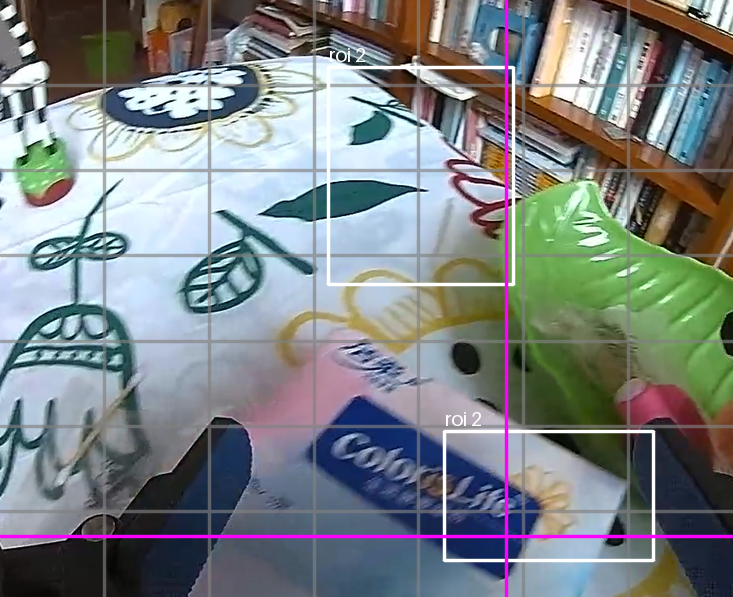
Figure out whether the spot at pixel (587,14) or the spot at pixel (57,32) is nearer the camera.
The spot at pixel (587,14).
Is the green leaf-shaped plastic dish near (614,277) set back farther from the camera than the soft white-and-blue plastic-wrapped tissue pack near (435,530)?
Yes.
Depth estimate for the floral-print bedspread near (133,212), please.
11.9 in.
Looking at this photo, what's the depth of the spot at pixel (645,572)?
6.5 in.
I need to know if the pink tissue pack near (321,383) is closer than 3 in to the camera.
No.
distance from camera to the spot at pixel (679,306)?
10.4 in.
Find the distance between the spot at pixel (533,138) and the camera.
36.5 in.
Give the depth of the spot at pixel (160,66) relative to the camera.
90.2 in.
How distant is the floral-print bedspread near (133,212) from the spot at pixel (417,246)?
7.3 in.
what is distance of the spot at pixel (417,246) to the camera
11.9 in.
